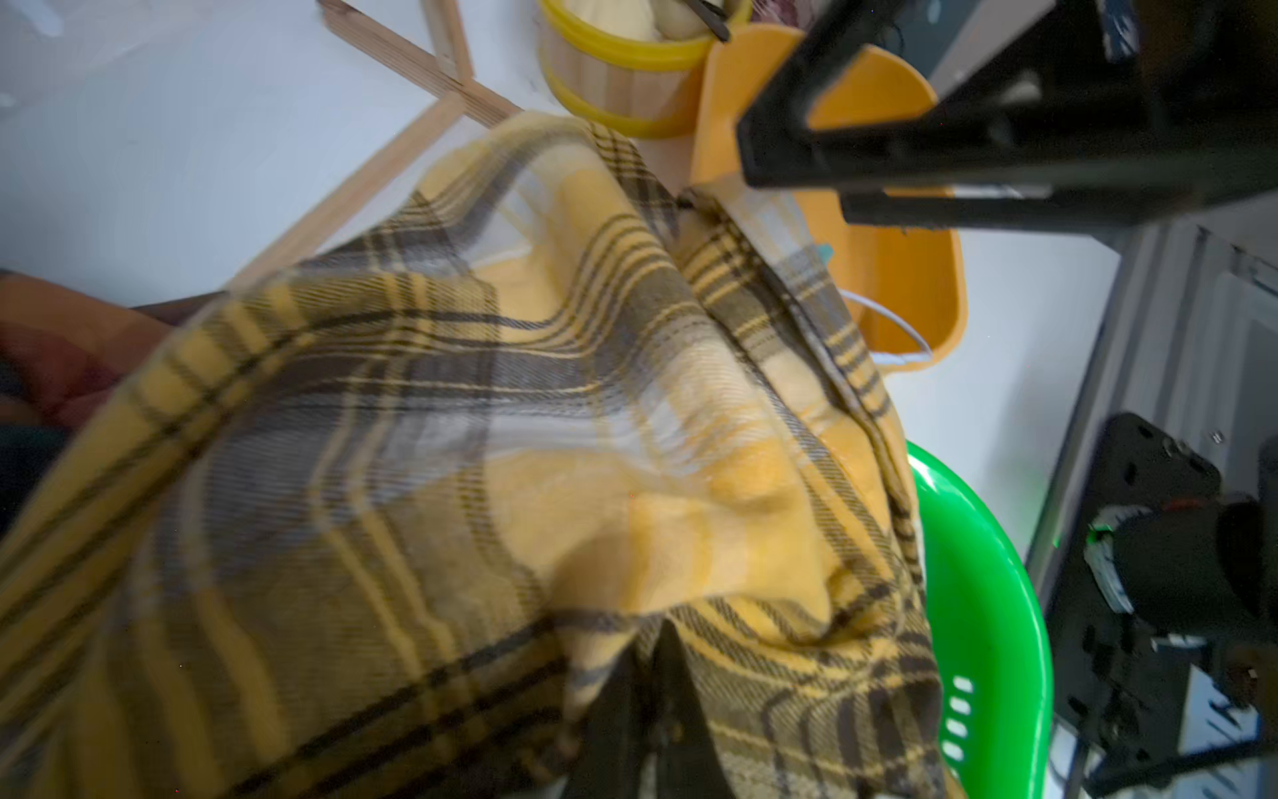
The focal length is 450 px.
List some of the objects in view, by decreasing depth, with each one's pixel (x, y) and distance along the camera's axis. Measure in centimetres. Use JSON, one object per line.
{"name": "wooden frame", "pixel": [450, 70], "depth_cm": 31.8}
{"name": "yellow round basket", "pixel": [637, 89], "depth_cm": 31.5}
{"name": "green plastic basket", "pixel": [992, 648], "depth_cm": 16.6}

